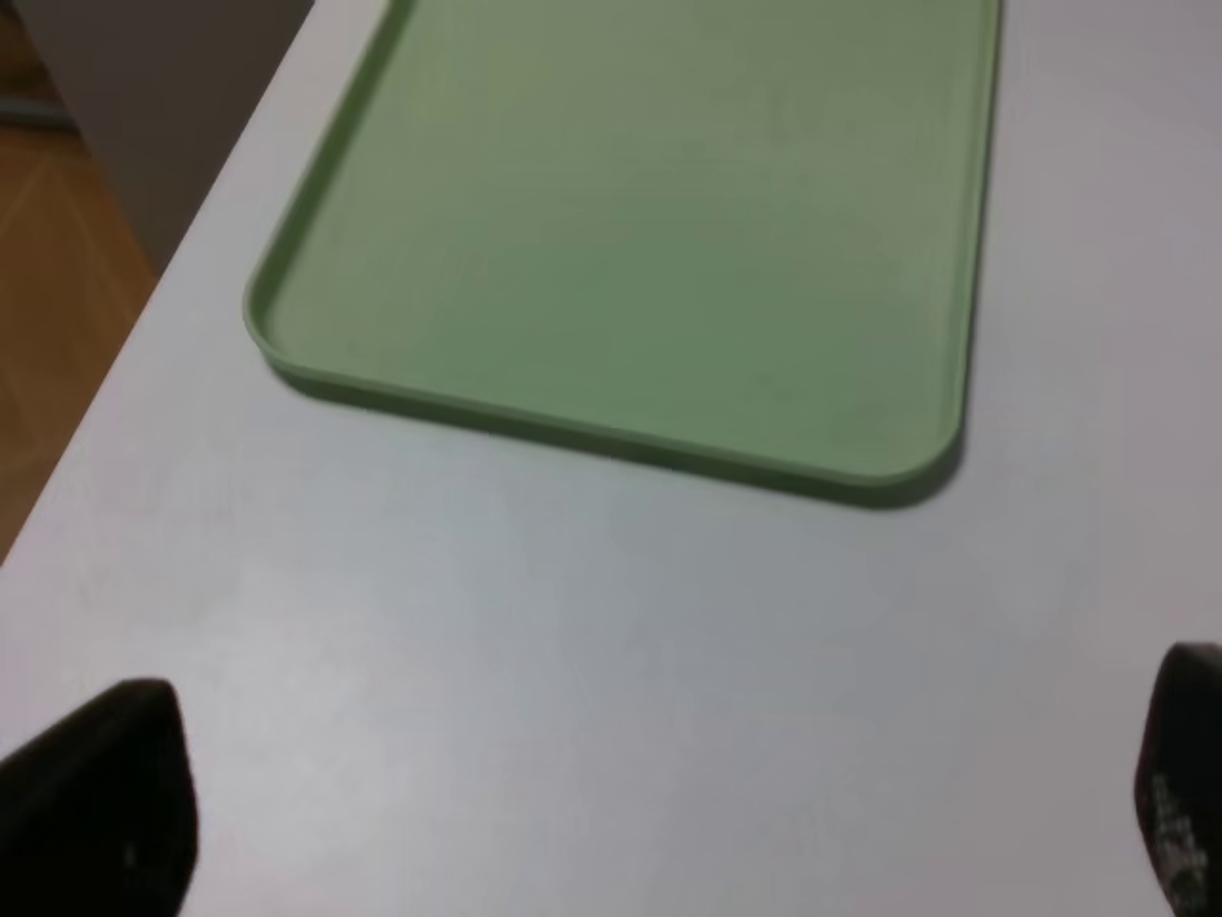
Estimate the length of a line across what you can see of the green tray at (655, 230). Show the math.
Physical size ≈ 26.8 cm
Opposite edges: (301, 190), (976, 252)
Size in the image = √((976 − 301)² + (252 − 190)²) = 678 px
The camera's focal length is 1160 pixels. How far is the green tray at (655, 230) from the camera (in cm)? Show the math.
Depth = focal length × physical size / size in the image = 1160 × 26.8 / 678 = 45.9 cm
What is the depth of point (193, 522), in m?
0.397
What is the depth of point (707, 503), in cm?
40.0
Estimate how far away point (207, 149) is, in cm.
101.1
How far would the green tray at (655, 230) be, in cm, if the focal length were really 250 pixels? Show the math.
Depth = focal length × physical size / size in the image = 250 × 26.8 / 678 = 9.9 cm
